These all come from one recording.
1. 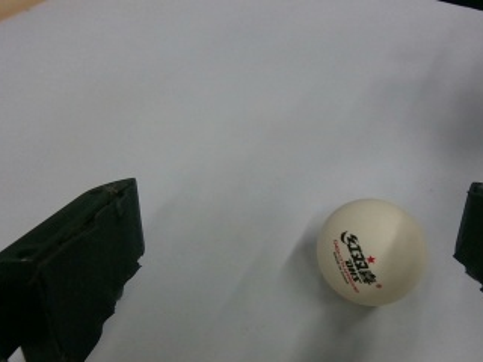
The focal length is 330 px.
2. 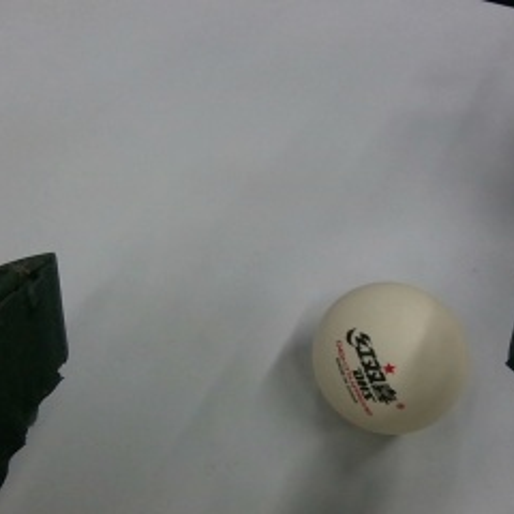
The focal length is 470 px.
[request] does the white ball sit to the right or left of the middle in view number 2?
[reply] right
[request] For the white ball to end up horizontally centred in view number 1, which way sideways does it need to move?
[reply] left
